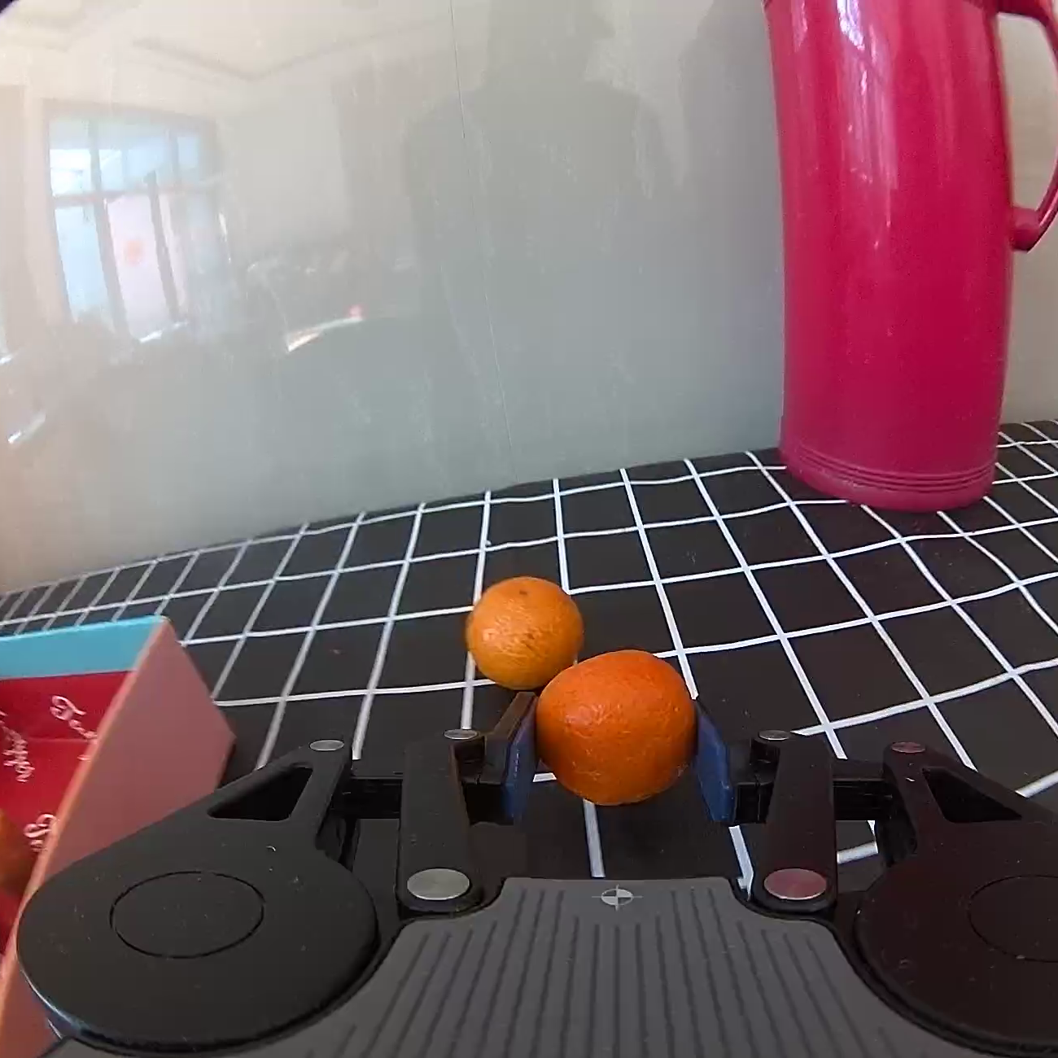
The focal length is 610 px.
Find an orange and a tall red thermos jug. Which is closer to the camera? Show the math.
Orange: pixel (525, 626), depth ≈ 18.4 cm
Tall red thermos jug: pixel (904, 225), depth ≈ 22.4 cm
Comparison: 18.4 < 22.4
Closer: orange
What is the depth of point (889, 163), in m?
0.21
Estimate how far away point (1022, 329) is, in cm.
36.4
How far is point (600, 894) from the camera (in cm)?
5.9
